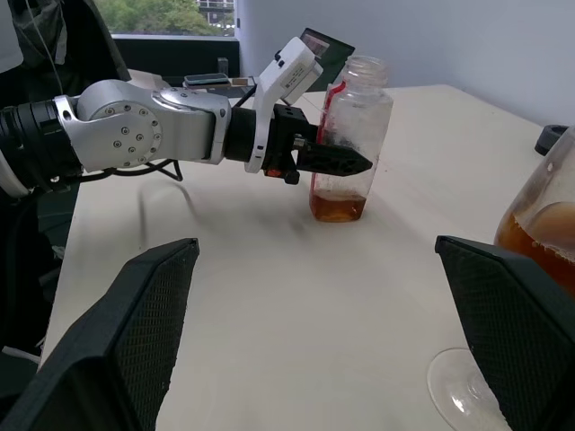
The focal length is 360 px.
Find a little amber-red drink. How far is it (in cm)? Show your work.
Location: (340, 207)
Edge pixels: (310, 205), (362, 209)
Size in pixels = sqrt((362 - 310)**2 + (209 - 205)**2) = 52 px
Physical size ~ 5.5 cm
Distance from the camera = focal length * physical size / size in pixels = 360 * 5.5 / 52 = 38.1 cm
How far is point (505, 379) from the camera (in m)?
0.073
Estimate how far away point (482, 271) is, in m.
0.082
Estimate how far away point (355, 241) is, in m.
0.346
